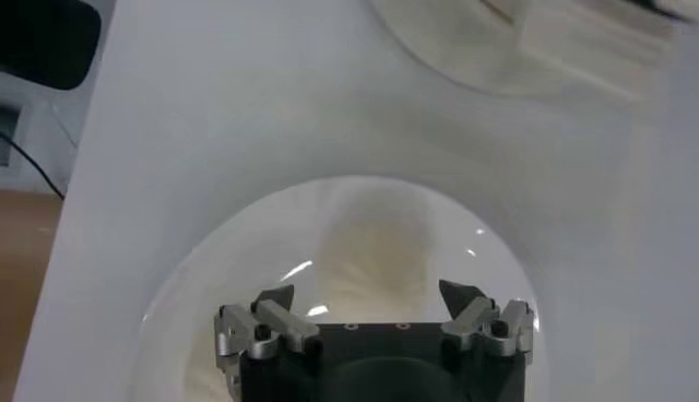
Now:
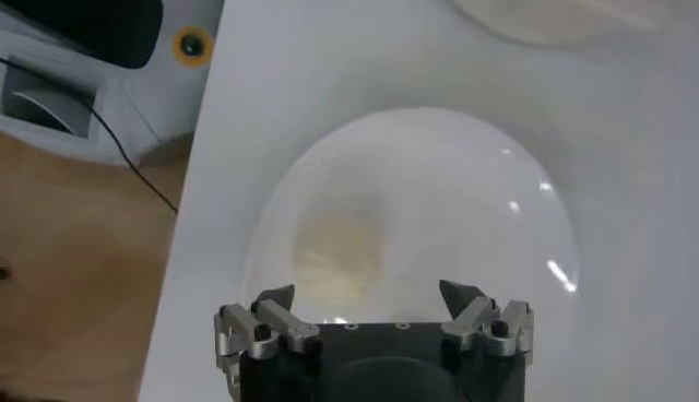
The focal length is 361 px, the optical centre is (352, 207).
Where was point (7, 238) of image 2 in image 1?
out of view
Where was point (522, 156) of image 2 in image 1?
[484, 234]
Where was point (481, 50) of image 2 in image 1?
[437, 102]
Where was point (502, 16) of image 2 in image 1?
[462, 64]
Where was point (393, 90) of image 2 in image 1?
[329, 150]
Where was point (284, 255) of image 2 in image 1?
[181, 364]
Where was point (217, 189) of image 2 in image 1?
[94, 280]
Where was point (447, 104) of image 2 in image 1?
[395, 167]
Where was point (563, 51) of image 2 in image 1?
[533, 104]
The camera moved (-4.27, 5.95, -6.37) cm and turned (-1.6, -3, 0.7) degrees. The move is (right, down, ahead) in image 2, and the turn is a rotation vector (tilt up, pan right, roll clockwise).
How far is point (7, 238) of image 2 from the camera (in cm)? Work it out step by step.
In image 1: out of view, so can't triangulate
Depth: about 92.3 cm
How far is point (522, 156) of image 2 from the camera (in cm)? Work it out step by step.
In image 1: (484, 234)
Lens distortion: small
Corrected for the turn = (484, 234) rotated by (1.6, 3, -0.7) degrees = (506, 223)
Parallax in y = 223 - 156 = 67 px
Pixels from centre = 223 - 207 = 16 px
Depth = (focal length * move down - pixels from centre * move ahead) / parallax = (361 * 5.95 - 16 * (-6.37)) / 67 = (2147.95 - (-101.92)) / 67 = 2249.87 / 67 = 33.6 cm
